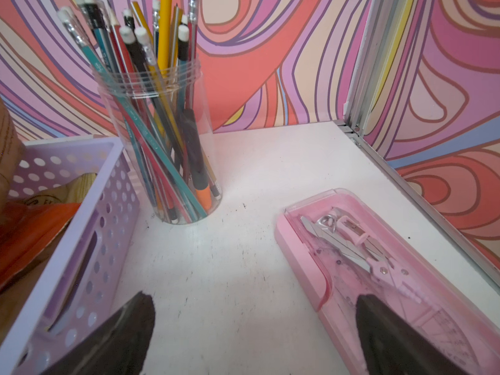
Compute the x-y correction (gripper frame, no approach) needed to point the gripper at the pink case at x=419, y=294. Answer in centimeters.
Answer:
You'd move 13.0 cm right and 6.2 cm down.
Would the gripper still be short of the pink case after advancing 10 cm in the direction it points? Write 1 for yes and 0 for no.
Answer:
0
